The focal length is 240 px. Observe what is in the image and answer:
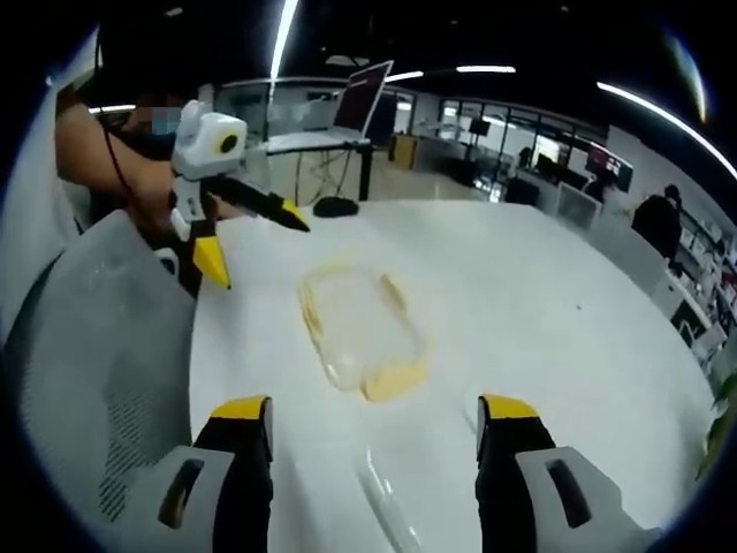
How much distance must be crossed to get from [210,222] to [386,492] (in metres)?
0.273

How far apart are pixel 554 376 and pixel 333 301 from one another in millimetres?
303

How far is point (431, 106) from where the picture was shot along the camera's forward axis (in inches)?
164.75

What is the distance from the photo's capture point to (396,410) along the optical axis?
0.196 m

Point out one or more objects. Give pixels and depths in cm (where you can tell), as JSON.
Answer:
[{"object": "chair", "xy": [93, 346]}, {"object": "container", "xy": [358, 328], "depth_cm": 26.8}, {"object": "laptop", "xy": [363, 98], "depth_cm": 54.2}]

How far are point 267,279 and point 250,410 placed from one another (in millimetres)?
261

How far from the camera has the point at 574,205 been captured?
40.77 inches

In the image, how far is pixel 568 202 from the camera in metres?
1.078

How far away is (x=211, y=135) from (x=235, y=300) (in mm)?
202

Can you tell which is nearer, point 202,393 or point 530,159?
point 202,393

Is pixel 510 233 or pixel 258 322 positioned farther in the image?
pixel 510 233

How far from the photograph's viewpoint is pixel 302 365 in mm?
222

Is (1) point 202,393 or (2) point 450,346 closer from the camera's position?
(1) point 202,393

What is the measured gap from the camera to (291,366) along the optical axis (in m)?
0.219

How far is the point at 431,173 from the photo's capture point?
4.369m

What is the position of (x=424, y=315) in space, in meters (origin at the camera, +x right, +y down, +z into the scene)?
(0.064, 0.040, 0.299)

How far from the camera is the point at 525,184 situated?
10.751 feet

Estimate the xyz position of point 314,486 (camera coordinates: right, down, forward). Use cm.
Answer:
(-4.4, 15.5, 13.3)
